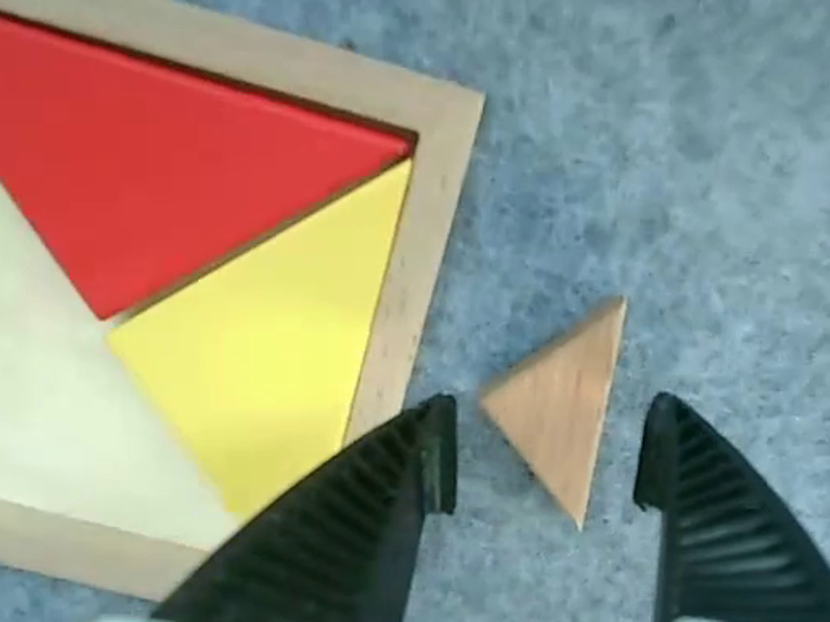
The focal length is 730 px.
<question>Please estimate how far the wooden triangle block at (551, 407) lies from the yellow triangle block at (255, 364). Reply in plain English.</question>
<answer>Straight line: 5.7 centimetres.</answer>
